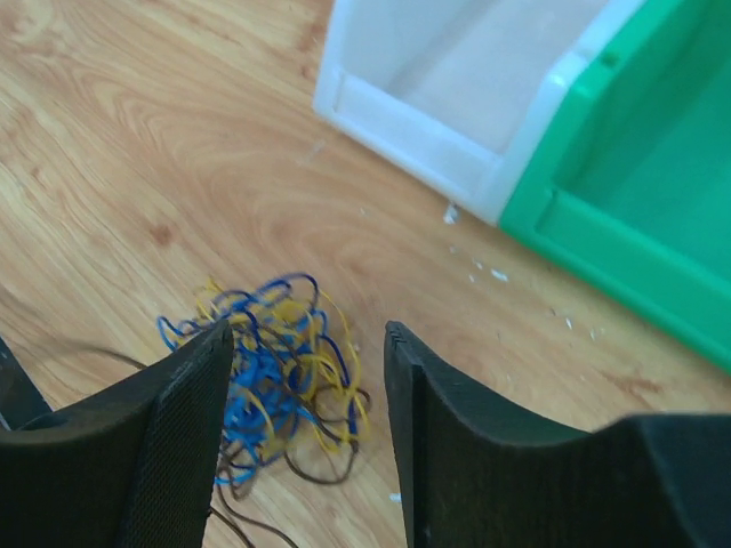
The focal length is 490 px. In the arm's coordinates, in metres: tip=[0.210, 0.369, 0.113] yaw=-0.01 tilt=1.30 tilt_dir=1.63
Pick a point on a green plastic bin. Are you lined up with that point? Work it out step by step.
Green plastic bin: at (665, 200)
Spot straight below the gripper: (368, 393)
Offset right in the image ≈ 0.147 m
Offset up in the image ≈ 0.083 m
Image right, in the arm's axes = (cos(yaw), sin(yaw)) = (cos(-0.01), sin(-0.01)) = (1.000, -0.010)
Image up, in the arm's axes = (-sin(yaw), cos(yaw)) = (0.010, 1.000)
Move = offset right × image right + offset up × image up = 0.147 × (1.000, -0.010) + 0.083 × (0.010, 1.000) = (0.148, 0.082) m
Target = tip + move = (0.210, 0.369) + (0.148, 0.082) = (0.358, 0.451) m
Length of the move = √(0.148² + 0.082²) = 0.169 m
Lined up (within 0.02 m)? 0.169 ≥ 0.02, so no
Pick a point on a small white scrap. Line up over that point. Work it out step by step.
Small white scrap: at (449, 219)
Spot straight below the gripper: (368, 393)
Offset right in the image ≈ 0.046 m
Offset up in the image ≈ 0.088 m
Image right, in the arm's axes = (cos(yaw), sin(yaw)) = (cos(-0.01), sin(-0.01)) = (1.000, -0.010)
Image up, in the arm's axes = (-sin(yaw), cos(yaw)) = (0.010, 1.000)
Move = offset right × image right + offset up × image up = 0.046 × (1.000, -0.010) + 0.088 × (0.010, 1.000) = (0.047, 0.088) m
Target = tip + move = (0.210, 0.369) + (0.047, 0.088) = (0.257, 0.457) m
Length of the move = √(0.047² + 0.088²) = 0.100 m
Lined up before moving (within 0.02 m)? 0.100 ≥ 0.02, so no
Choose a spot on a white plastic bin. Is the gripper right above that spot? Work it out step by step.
White plastic bin: at (449, 73)
Spot straight below the gripper: (368, 393)
Offset right in the image ≈ 0.056 m
Offset up in the image ≈ 0.184 m
Image right, in the arm's axes = (cos(yaw), sin(yaw)) = (cos(-0.01), sin(-0.01)) = (1.000, -0.010)
Image up, in the arm's axes = (-sin(yaw), cos(yaw)) = (0.010, 1.000)
Move = offset right × image right + offset up × image up = 0.056 × (1.000, -0.010) + 0.184 × (0.010, 1.000) = (0.058, 0.183) m
Target = tip + move = (0.210, 0.369) + (0.058, 0.183) = (0.268, 0.552) m
Length of the move = √(0.058² + 0.183²) = 0.192 m
Lined up (within 0.02 m)? 0.192 ≥ 0.02, so no
